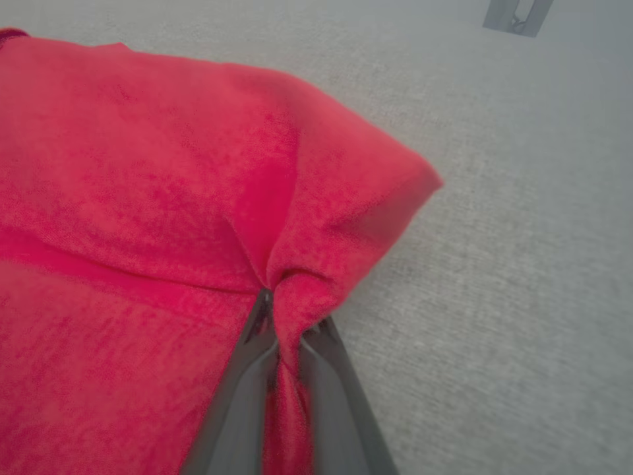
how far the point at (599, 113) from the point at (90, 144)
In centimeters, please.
Close to 20.5 cm.
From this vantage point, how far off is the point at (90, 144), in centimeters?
It's roughly 10.9 cm from the lens.
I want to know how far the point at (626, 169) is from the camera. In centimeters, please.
About 12.9 cm.
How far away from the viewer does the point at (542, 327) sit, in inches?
Its depth is about 3.7 in.
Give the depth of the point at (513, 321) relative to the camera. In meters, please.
The point at (513, 321) sits about 0.094 m away.
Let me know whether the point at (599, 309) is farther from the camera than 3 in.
yes
